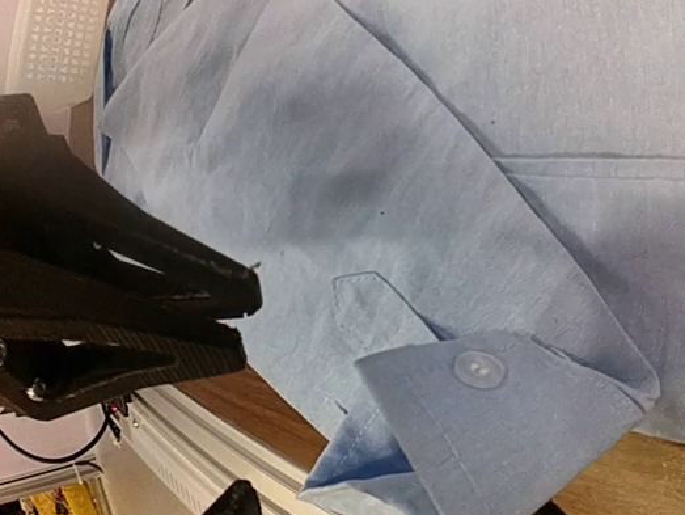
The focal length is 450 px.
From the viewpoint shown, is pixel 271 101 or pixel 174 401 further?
pixel 174 401

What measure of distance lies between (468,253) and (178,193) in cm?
18.9

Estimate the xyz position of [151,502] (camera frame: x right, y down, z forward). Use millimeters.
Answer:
(-236, 291, 447)

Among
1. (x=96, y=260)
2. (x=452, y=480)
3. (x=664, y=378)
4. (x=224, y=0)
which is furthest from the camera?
(x=224, y=0)

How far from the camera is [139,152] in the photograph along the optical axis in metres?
0.290

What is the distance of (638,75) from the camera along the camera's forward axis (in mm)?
95

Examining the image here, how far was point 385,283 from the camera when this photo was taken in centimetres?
15.5

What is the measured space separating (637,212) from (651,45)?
1.87 inches

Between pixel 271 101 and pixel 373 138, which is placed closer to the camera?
pixel 373 138

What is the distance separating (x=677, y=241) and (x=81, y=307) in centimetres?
14.1

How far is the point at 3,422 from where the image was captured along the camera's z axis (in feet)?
1.681

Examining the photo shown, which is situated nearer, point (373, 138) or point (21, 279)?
point (21, 279)

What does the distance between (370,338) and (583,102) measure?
10.8 centimetres

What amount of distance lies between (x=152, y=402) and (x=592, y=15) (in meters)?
0.427

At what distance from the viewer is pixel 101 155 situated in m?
0.379

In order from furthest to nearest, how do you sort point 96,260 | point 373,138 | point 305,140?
point 305,140 > point 373,138 > point 96,260

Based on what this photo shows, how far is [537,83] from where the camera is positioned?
4.56 inches

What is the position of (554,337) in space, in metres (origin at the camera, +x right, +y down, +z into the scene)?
(0.061, 0.023, 0.116)

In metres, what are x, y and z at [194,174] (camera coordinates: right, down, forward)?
(-0.085, -0.047, 0.242)

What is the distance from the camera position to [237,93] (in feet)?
0.684

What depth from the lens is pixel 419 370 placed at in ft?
0.303

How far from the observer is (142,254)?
0.316 feet

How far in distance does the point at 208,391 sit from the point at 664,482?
270mm
